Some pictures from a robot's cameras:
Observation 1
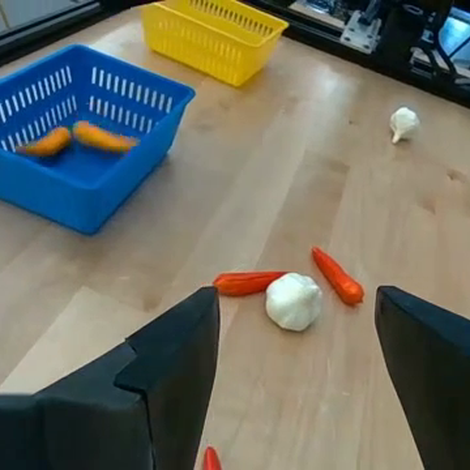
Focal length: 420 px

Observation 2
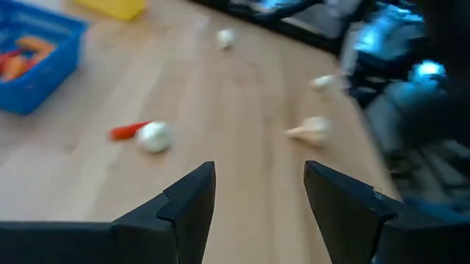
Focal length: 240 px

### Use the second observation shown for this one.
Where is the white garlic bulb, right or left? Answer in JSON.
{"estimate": "left"}

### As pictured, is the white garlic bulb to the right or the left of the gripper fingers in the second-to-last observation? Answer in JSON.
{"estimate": "right"}

